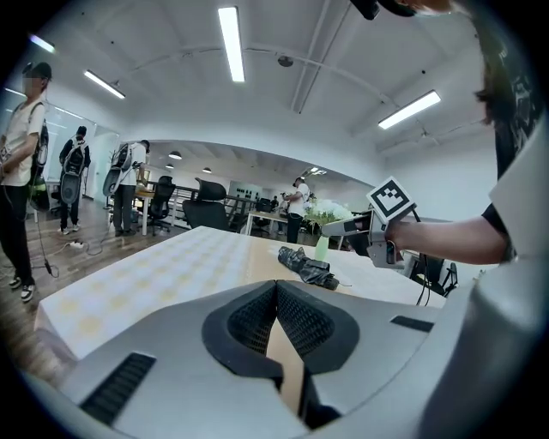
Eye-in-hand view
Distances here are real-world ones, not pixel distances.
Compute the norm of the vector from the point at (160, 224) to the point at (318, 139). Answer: 4.49 m.
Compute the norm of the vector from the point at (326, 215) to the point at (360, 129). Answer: 3.76 m.
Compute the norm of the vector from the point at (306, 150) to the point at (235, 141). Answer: 1.76 m.
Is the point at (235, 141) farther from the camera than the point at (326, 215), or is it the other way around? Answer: The point at (235, 141).
